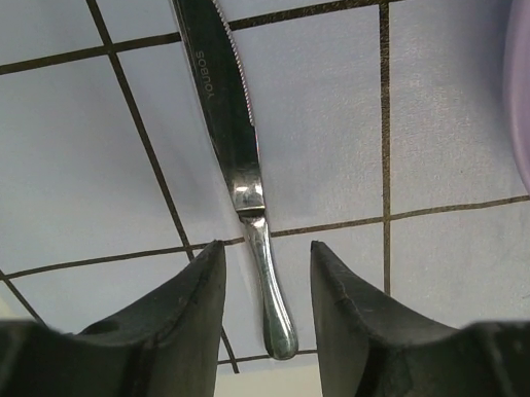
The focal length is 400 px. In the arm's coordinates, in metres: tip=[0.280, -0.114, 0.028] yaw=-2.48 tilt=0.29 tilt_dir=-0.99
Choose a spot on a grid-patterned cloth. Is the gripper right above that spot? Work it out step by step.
Grid-patterned cloth: pixel (82, 190)
Where the gripper would land: (266, 227)
Gap right in the picture ≈ -0.068 m
Gap up in the picture ≈ 0.018 m
Picture right, in the arm's axes = (cos(yaw), sin(yaw)) = (cos(-2.48), sin(-2.48)) = (-0.789, -0.614)
Picture up, in the arm's axes = (-sin(yaw), cos(yaw)) = (0.614, -0.789)
Move = gap right * picture right + gap up * picture up = -0.068 * (-0.789, -0.614) + 0.018 * (0.614, -0.789) = (0.065, 0.028) m
New position = tip + move = (0.280, -0.114) + (0.065, 0.028) = (0.345, -0.086) m
Length of the move = sqrt(0.065^2 + 0.028^2) = 0.071 m
Lined up (within 0.02 m)? 0.071 >= 0.02, so no
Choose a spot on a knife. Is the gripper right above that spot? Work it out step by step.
Knife: pixel (206, 35)
Where the gripper would land: (266, 227)
Gap right in the picture ≈ -0.017 m
Gap up in the picture ≈ 0.073 m
Picture right, in the arm's axes = (cos(yaw), sin(yaw)) = (cos(-2.48), sin(-2.48)) = (-0.789, -0.614)
Picture up, in the arm's axes = (-sin(yaw), cos(yaw)) = (0.614, -0.789)
Move = gap right * picture right + gap up * picture up = -0.017 * (-0.789, -0.614) + 0.073 * (0.614, -0.789) = (0.058, -0.047) m
New position = tip + move = (0.280, -0.114) + (0.058, -0.047) = (0.338, -0.161) m
Length of the move = sqrt(0.058^2 + (-0.047)^2) = 0.075 m
Lined up (within 0.02 m)? 0.075 >= 0.02, so no
